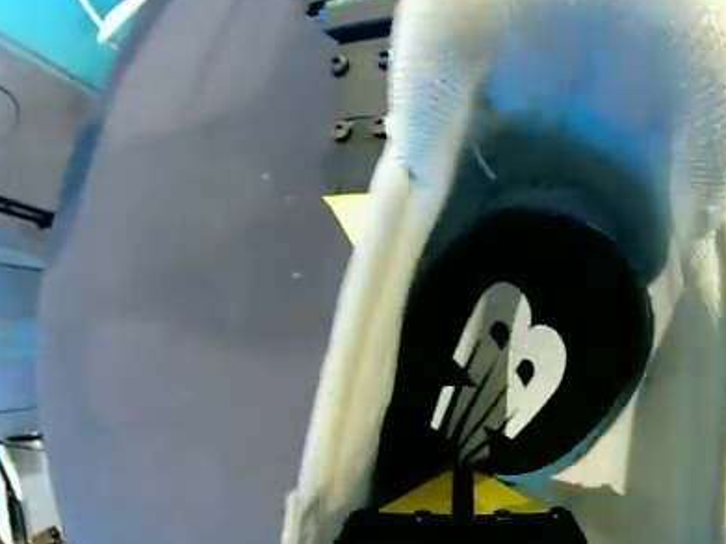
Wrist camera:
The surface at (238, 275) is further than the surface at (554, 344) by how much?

0.061 metres

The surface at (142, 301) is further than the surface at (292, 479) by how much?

0.052 metres

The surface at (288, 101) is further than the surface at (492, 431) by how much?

0.071 metres

